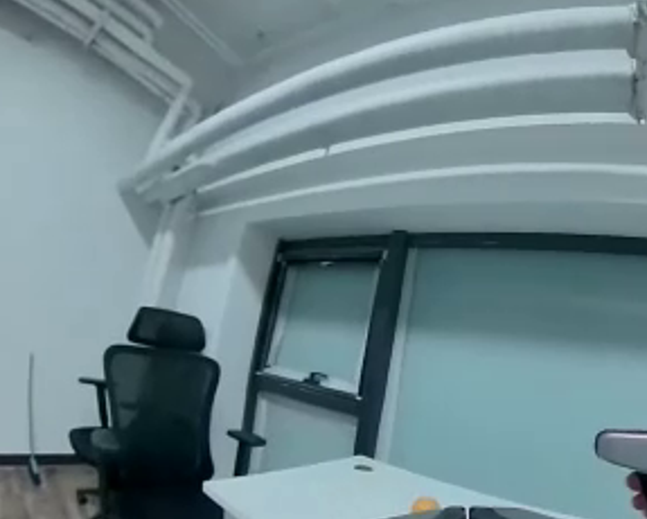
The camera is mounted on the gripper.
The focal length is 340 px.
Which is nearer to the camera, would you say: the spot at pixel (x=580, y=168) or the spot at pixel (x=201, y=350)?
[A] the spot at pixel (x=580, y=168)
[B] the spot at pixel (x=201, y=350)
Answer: A
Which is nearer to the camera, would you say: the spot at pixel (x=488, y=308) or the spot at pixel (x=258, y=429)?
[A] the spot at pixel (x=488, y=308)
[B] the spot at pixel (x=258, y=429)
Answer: A
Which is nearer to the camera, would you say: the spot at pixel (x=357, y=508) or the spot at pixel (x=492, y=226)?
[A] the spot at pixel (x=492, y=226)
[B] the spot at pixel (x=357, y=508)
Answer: B
